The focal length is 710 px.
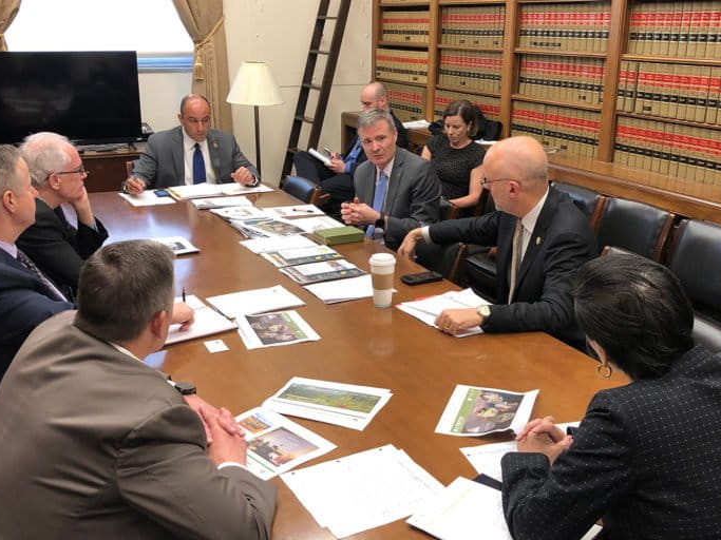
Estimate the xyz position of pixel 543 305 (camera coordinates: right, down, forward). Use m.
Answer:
(0.56, 0.11, 2.15)

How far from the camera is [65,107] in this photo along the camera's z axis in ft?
17.4

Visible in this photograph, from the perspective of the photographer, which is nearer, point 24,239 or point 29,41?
point 24,239

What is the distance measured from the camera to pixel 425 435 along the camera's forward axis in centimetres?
157

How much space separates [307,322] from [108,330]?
98cm

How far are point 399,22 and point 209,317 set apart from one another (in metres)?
4.70

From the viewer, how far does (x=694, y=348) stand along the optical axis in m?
1.23

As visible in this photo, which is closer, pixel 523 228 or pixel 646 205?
pixel 523 228

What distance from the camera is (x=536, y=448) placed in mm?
1444

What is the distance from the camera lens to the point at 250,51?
6.16 m

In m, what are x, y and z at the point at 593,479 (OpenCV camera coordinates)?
(0.38, 0.34, 1.15)

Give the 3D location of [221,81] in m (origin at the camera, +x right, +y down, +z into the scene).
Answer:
(-1.18, -1.60, 5.99)

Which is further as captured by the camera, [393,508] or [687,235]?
[687,235]

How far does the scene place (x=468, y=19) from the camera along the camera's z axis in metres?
5.39

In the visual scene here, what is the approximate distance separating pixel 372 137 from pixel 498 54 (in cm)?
214

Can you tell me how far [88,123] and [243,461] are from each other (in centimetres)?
466

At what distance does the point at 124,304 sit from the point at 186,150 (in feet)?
10.6

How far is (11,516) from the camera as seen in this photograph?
116cm

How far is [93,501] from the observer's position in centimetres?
111

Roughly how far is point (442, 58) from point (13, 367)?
505 cm

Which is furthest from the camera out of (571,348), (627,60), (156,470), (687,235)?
(627,60)

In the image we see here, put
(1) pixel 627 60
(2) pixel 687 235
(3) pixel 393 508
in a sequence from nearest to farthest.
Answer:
(3) pixel 393 508
(2) pixel 687 235
(1) pixel 627 60

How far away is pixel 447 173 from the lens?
4.74m
